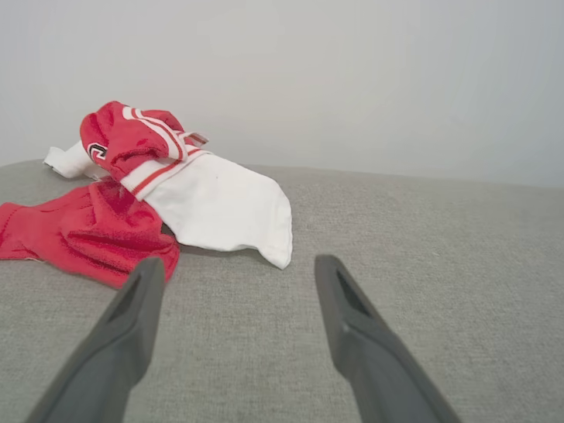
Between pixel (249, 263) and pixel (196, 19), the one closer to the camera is pixel (249, 263).
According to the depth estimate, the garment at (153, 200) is 251 millimetres from the camera.
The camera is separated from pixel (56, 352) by 204 millimetres.
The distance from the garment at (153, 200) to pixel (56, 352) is 108 millimetres.
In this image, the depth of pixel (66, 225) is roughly 242 millimetres.
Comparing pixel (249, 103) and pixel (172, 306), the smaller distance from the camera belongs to pixel (172, 306).
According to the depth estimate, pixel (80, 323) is 221 millimetres from the camera.
